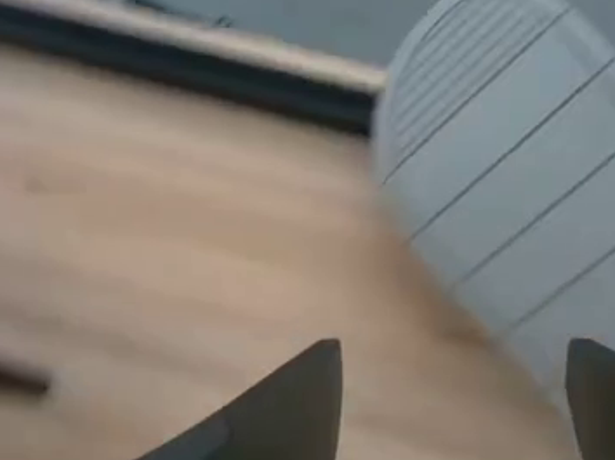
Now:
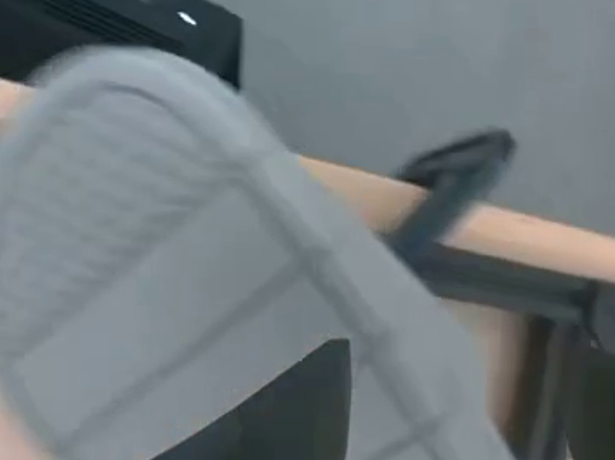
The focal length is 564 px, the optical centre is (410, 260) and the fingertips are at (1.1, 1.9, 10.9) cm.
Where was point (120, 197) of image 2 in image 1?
[480, 51]
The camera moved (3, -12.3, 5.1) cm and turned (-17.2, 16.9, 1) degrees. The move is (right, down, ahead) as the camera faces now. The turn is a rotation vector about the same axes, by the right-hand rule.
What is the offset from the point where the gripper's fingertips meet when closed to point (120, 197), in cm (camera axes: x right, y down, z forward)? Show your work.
Match in image 1: (480, 51)
Lens distortion: small
Without the rotation = (480, 51) rotated by (17.2, -16.9, -1) degrees = (302, -177)
Shift in y = -177 − 197 = -374 px
Pixels from centre = -177 − 260 = -437 px
Depth = (focal length × move down − pixels from centre × move ahead) ÷ shift = (564 × (-12.3) − (-437) × 5.1) ÷ (-374) = (-6937.2 − (-2228.7)) ÷ (-374) = -4708.5 ÷ (-374) = 12.6 cm
Right of the camera = (x − centre x) × depth ÷ focal length = (120 − 410) × 12.6 ÷ 564 = -6.5 cm
Down from the camera = (y − centre y) × depth ÷ focal length = (197 − 260) × 12.6 ÷ 564 = -1.4 cm
From the fingertips = (right, down, depth) − fingertips = (-6.5, -1.4, 12.6) − (1.1, 1.9, 10.9) = (-7.6, -3.3, 1.7) cm
Is that point where the fingertips would close? no
